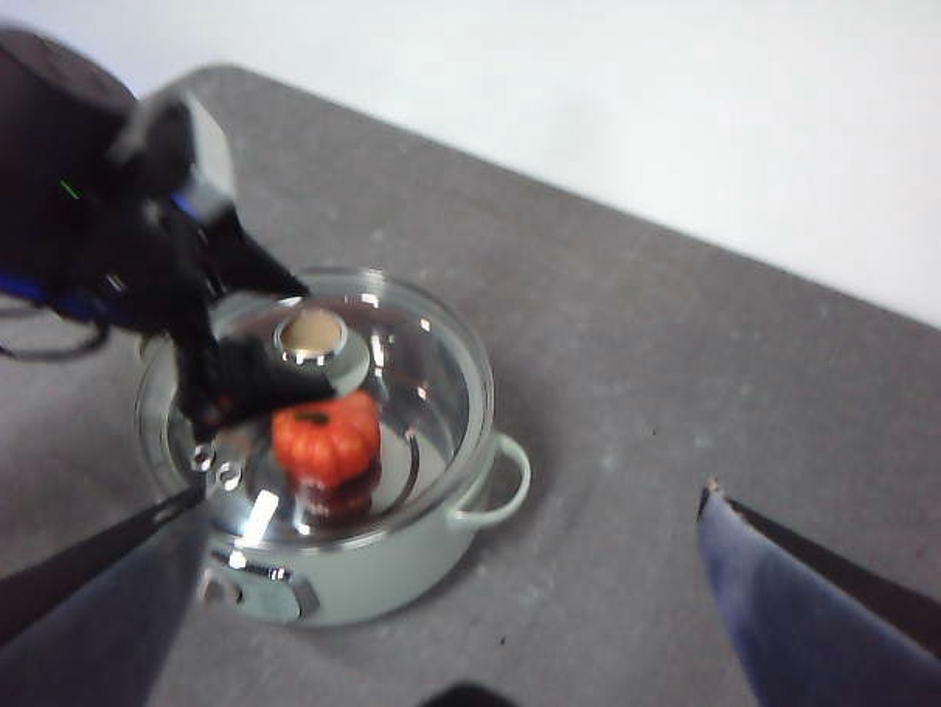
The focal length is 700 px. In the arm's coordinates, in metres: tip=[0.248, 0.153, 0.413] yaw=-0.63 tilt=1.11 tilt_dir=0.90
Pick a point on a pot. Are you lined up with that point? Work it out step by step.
Pot: at (367, 575)
Where the gripper would land, going straight down: below the picture
Error right in the picture ≈ -0.028 m
Error up in the picture ≈ 0.130 m
Picture right, in the arm's axes = (cos(yaw), sin(yaw)) = (cos(-0.63), sin(-0.63)) = (0.808, -0.589)
Picture up, in the arm's axes = (-sin(yaw), cos(yaw)) = (0.589, 0.808)
Move = error right · picture right + error up · picture up = -0.028 · (0.808, -0.589) + 0.130 · (0.589, 0.808) = (0.054, 0.122) m
New position = tip + move = (0.248, 0.153) + (0.054, 0.122) = (0.302, 0.275) m
Length of the move = √(0.054² + 0.122²) = 0.133 m
Lined up (within 0.02 m)? 0.133 ≥ 0.02, so no
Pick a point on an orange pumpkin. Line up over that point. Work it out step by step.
Orange pumpkin: at (326, 438)
Where the gripper would land, going straight down: below the picture
Error right in the picture ≈ -0.064 m
Error up in the picture ≈ 0.224 m
Picture right, in the arm's axes = (cos(yaw), sin(yaw)) = (cos(-0.63), sin(-0.63)) = (0.808, -0.589)
Picture up, in the arm's axes = (-sin(yaw), cos(yaw)) = (0.589, 0.808)
Move = error right · picture right + error up · picture up = -0.064 · (0.808, -0.589) + 0.224 · (0.589, 0.808) = (0.080, 0.219) m
New position = tip + move = (0.248, 0.153) + (0.080, 0.219) = (0.328, 0.372) m
Length of the move = √(0.080² + 0.219²) = 0.233 m
Lined up already (within 0.02 m)? 0.233 ≥ 0.02, so no
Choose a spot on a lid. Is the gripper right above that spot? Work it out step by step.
Lid: at (421, 365)
Where the gripper would land, going straight down: below the picture
Error right in the picture ≈ -0.001 m
Error up in the picture ≈ 0.306 m
Picture right, in the arm's axes = (cos(yaw), sin(yaw)) = (cos(-0.63), sin(-0.63)) = (0.808, -0.589)
Picture up, in the arm's axes = (-sin(yaw), cos(yaw)) = (0.589, 0.808)
Move = error right · picture right + error up · picture up = -0.001 · (0.808, -0.589) + 0.306 · (0.589, 0.808) = (0.179, 0.248) m
New position = tip + move = (0.248, 0.153) + (0.179, 0.248) = (0.427, 0.401) m
Length of the move = √(0.179² + 0.248²) = 0.306 m
Lined up (within 0.02 m)? 0.306 ≥ 0.02, so no
